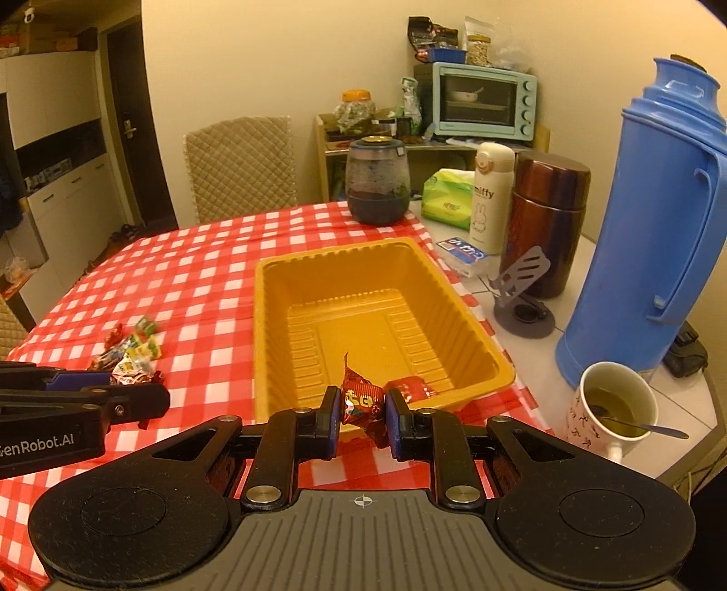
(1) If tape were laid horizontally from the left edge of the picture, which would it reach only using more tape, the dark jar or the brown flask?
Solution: the brown flask
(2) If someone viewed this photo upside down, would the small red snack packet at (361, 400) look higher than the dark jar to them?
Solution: yes
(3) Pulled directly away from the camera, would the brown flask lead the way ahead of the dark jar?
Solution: no
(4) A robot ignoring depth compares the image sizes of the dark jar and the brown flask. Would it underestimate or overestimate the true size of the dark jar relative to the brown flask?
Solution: underestimate
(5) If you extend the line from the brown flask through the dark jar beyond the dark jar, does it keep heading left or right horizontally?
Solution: left
